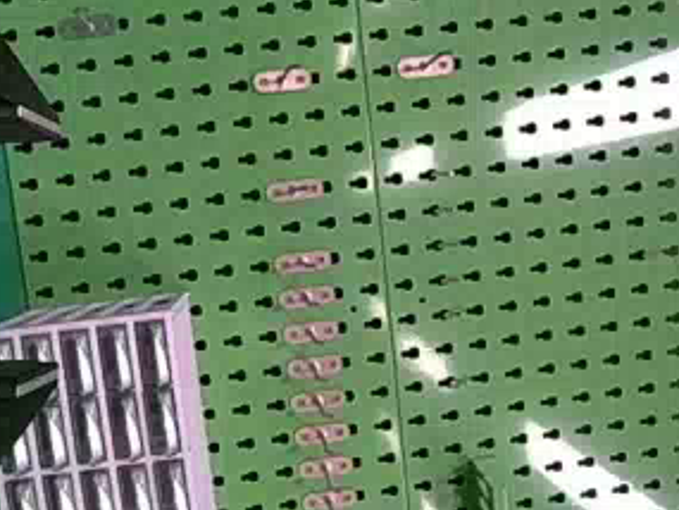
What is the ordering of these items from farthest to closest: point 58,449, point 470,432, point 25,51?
point 470,432 > point 25,51 > point 58,449

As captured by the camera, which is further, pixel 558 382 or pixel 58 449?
pixel 558 382

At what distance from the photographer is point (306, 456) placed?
0.741m

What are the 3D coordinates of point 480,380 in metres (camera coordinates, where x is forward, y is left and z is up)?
(0.788, -0.203, -0.184)

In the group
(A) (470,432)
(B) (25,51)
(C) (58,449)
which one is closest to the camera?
(C) (58,449)

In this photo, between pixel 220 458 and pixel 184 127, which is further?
pixel 220 458

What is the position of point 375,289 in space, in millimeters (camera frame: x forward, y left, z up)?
(760, -49, -50)

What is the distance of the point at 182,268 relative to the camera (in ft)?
2.265

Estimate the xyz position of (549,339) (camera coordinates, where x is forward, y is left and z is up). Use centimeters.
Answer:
(79.0, -30.1, -12.3)

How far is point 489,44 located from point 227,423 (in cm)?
64.6

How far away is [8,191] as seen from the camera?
0.635 m

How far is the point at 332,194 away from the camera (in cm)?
71.8

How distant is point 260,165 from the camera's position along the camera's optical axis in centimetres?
69.9

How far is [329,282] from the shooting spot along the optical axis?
72.8 cm

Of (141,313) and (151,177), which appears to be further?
(151,177)

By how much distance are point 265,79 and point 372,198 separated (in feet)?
0.721

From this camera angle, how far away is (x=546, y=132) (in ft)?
2.504

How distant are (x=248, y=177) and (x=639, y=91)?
0.569 meters

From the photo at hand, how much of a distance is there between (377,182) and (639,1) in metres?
0.449

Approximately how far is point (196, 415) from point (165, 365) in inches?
5.33

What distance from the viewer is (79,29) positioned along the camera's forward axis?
643 mm

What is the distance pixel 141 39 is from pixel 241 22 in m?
0.137

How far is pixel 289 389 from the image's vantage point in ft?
2.394
